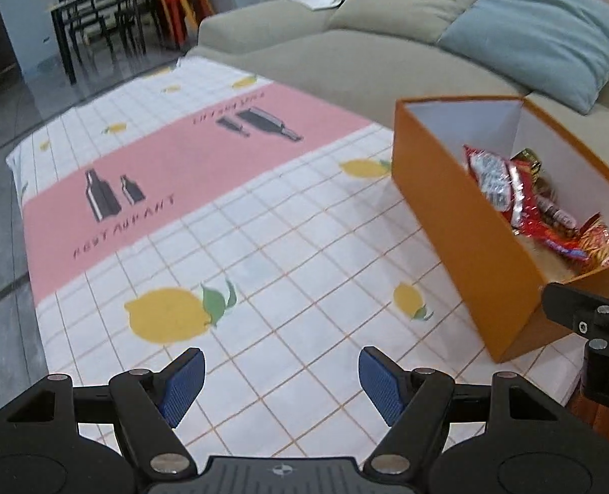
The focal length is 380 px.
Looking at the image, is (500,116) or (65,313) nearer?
(65,313)

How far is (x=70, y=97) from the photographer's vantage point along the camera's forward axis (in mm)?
2222

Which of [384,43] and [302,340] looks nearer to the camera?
[302,340]

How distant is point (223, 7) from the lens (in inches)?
89.43

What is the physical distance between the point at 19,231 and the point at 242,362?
4.350 feet

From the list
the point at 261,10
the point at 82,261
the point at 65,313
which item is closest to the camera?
the point at 65,313

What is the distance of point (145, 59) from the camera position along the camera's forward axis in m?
2.582

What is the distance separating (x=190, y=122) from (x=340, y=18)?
2.283 ft

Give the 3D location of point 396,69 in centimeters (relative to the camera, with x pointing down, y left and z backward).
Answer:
(-39.6, -20.7, -75.1)

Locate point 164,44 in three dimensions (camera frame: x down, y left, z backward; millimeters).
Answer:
(-1764, 1170, -2738)

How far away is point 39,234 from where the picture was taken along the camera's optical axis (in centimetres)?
46.8

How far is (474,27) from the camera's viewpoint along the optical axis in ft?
2.412

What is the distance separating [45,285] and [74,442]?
44.3 cm

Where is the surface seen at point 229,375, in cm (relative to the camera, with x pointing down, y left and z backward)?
(11.1, 6.4, -30.6)

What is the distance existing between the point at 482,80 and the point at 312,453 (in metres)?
0.791

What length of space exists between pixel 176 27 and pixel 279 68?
2180mm

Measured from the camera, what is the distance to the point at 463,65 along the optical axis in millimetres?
756

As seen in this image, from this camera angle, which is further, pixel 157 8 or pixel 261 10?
pixel 157 8

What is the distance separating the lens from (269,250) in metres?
0.406

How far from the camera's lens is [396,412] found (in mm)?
102

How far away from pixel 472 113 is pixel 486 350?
29.9 cm

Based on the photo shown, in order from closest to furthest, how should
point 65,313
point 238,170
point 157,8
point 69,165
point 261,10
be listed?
point 65,313 < point 238,170 < point 69,165 < point 261,10 < point 157,8

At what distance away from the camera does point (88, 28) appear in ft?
10.650
